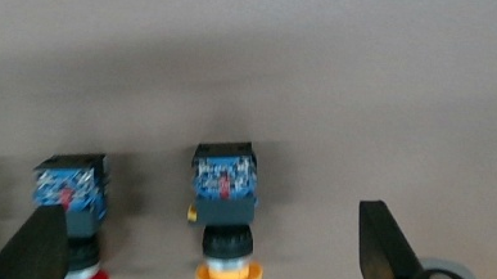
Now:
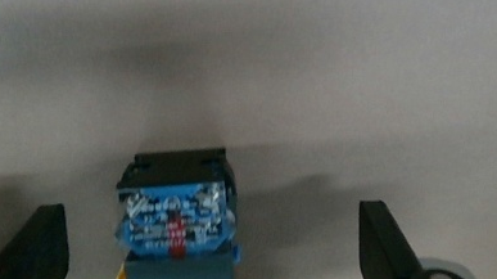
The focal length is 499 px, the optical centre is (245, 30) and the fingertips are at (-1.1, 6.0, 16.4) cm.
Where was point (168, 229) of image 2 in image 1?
[220, 182]
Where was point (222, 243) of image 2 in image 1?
[249, 191]
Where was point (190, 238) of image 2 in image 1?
[232, 188]
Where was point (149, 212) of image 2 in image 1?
[210, 172]
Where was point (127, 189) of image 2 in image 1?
[199, 158]
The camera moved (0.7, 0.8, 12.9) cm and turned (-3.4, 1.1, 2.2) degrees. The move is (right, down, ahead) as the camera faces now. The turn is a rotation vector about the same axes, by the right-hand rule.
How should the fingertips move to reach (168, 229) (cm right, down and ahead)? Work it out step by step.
Match in image 1: (220, 182)
Lens distortion: small
Without the rotation = (220, 182) rotated by (3.4, -1.1, -2.2) degrees = (216, 151)
Shift in y = 151 − 229 = -78 px
Pixels from centre = 151 − 30 = 121 px
Depth = (focal length × move down − pixels from centre × move ahead) ÷ shift = (499 × 0.8 − 121 × 12.9) ÷ (-78) = (399.2 − 1560.9) ÷ (-78) = -1161.7 ÷ (-78) = 14.9 cm
Right of the camera = (x − centre x) × depth ÷ focal length = (168 − 245) × 14.9 ÷ 499 = -2.3 cm
Down from the camera = (y − centre y) × depth ÷ focal length = (229 − 30) × 14.9 ÷ 499 = 5.9 cm
Offset = (right, down, depth) − fingertips = (-2.3, 5.9, 14.9) − (-1.1, 6.0, 16.4) = (-1.2, -0.1, -1.5) cm
Between the fingers? yes
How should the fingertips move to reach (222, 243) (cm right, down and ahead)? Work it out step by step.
Match in image 1: (249, 191)
Lens distortion: small
Without the rotation = (249, 191) rotated by (3.4, -1.1, -2.2) degrees = (245, 159)
Shift in y = 159 − 243 = -84 px
Pixels from centre = 159 − 30 = 129 px
Depth = (focal length × move down − pixels from centre × move ahead) ÷ shift = (499 × 0.8 − 129 × 12.9) ÷ (-84) = (399.2 − 1664.1) ÷ (-84) = -1264.9 ÷ (-84) = 15.1 cm
Right of the camera = (x − centre x) × depth ÷ focal length = (222 − 245) × 15.1 ÷ 499 = -0.7 cm
Down from the camera = (y − centre y) × depth ÷ focal length = (243 − 30) × 15.1 ÷ 499 = 6.4 cm
Offset = (right, down, depth) − fingertips = (-0.7, 6.4, 15.1) − (-1.1, 6.0, 16.4) = (0.4, 0.4, -1.3) cm
Between the fingers? yes
